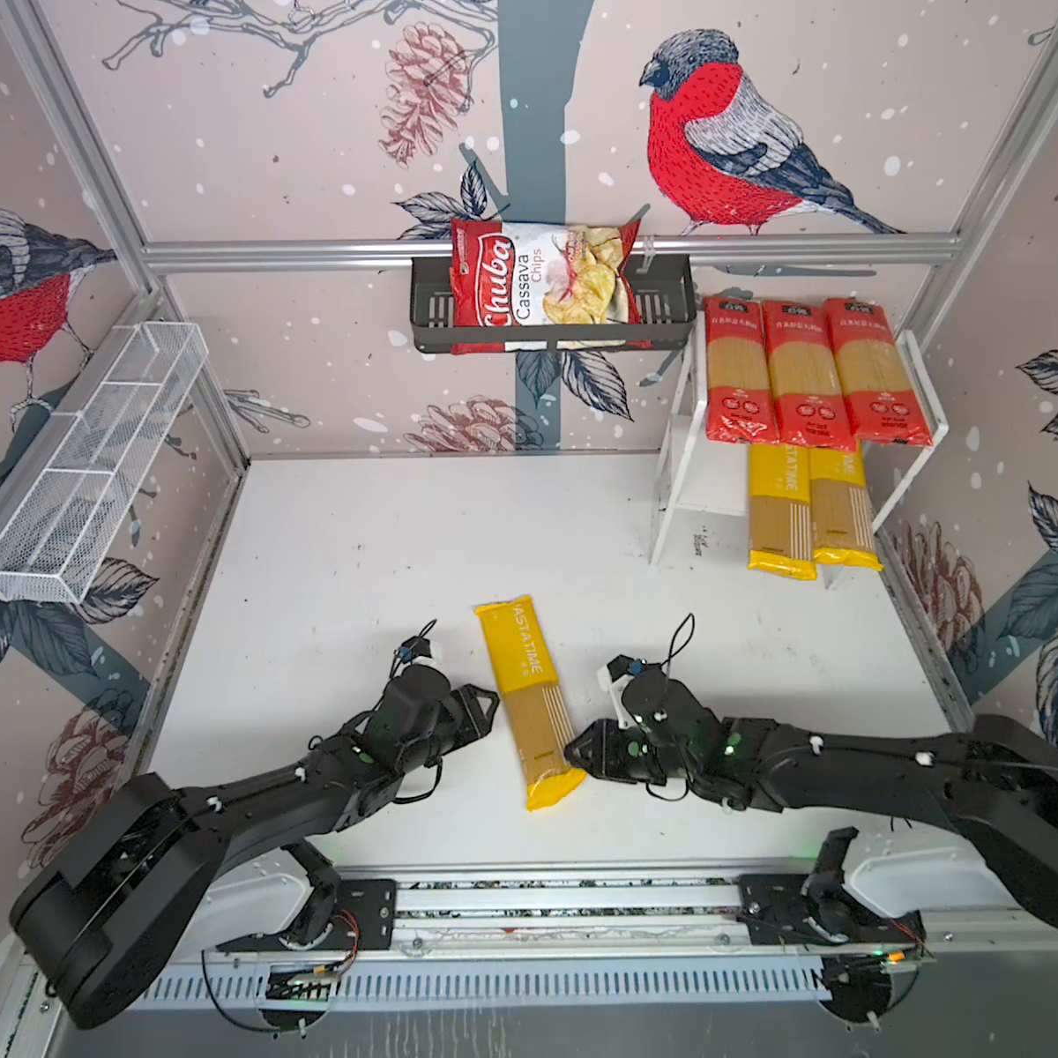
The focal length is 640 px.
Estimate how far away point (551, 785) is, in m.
0.826
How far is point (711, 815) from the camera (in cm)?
82.2
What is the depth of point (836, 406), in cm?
80.3
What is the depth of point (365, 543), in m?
1.104
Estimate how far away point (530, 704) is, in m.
0.894
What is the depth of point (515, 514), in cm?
113.8
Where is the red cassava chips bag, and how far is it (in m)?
(567, 274), 0.886 m
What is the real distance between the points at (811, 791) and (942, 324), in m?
0.831
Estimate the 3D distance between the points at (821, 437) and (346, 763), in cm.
64.8
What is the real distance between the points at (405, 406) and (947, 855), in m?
1.001
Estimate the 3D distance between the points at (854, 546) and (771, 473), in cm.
15.7
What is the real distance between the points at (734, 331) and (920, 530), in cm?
49.6
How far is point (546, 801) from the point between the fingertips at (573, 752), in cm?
7.0
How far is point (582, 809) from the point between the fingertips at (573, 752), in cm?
7.2
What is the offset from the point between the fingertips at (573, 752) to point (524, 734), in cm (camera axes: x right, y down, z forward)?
-6.4, -1.1, 3.3
